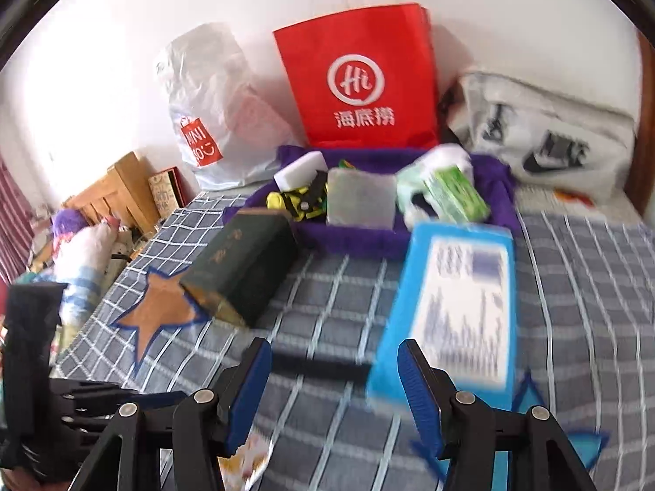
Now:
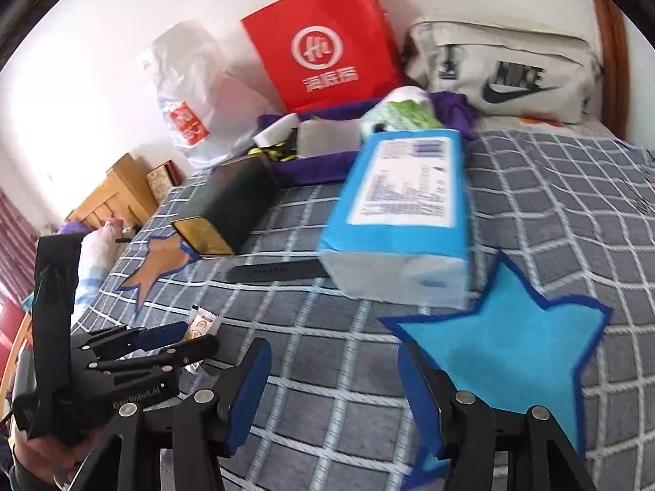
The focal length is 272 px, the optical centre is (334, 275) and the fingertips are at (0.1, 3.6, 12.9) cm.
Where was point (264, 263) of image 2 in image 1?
[286, 354]
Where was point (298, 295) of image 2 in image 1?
[328, 407]
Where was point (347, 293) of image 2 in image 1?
[378, 410]
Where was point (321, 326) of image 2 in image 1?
[351, 442]
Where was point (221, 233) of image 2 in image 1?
[236, 307]
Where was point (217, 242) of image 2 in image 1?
[229, 309]
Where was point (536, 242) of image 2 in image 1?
[561, 368]
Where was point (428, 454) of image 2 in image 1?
out of view
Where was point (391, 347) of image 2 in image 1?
[418, 476]
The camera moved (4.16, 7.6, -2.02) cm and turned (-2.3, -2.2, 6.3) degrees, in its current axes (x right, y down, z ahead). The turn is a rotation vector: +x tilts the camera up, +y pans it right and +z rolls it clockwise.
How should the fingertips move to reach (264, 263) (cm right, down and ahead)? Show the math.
Match in image 1: (286, 354)
Lens distortion: small
Corrected for the turn = (286, 354) rotated by (2.3, 2.2, -6.3) degrees = (305, 346)
Disparity in y = 346 − 263 = 83 px
Pixels from centre = 346 − 275 = 71 px
Depth = (focal length × move down − pixels from centre × move ahead) ÷ disparity = (272 × 7.6 − 71 × (-2.02)) ÷ 83 = (2067.2 − (-143.42)) ÷ 83 = 2210.62 ÷ 83 = 26.6 cm
Right of the camera ≈ -7.0 cm
Down from the camera ≈ -1.2 cm
From the fingertips = (right, down, depth) − fingertips = (-7.0, -1.2, 26.6) − (0.1, 3.6, 12.9) = (-7.1, -4.8, 13.7) cm
Would closing now pinch that exact spot? no
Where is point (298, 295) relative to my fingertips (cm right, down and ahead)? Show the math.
Match in image 1: (328, 407)
Lens distortion: too large to triangulate
Estimated depth ≈ 22.1 cm
Right of the camera = (x − centre x) × depth ÷ focal length = (298 − 334) × 22.1 ÷ 272 = -2.9 cm
Down from the camera = (y − centre y) × depth ÷ focal length = (295 − 275) × 22.1 ÷ 272 = 1.6 cm
From the fingertips = (right, down, depth) − fingertips = (-2.9, 1.6, 22.1) − (0.1, 3.6, 12.9) = (-3.0, -2.0, 9.2) cm
Would closing now pinch that exact spot? no
